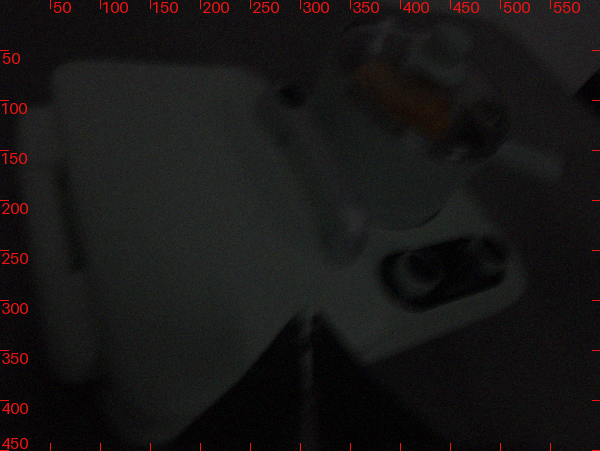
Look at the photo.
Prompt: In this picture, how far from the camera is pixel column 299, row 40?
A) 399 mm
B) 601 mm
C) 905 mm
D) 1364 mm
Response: B

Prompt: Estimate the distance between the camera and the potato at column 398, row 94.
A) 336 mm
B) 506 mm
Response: A

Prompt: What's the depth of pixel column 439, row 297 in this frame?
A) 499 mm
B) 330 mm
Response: B

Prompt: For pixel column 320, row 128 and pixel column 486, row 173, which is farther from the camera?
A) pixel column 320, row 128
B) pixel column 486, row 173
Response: B

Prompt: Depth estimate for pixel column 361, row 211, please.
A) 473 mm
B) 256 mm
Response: B

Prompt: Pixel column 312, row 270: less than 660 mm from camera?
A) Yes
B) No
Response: A

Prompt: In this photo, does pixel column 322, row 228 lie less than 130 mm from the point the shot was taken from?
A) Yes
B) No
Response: B

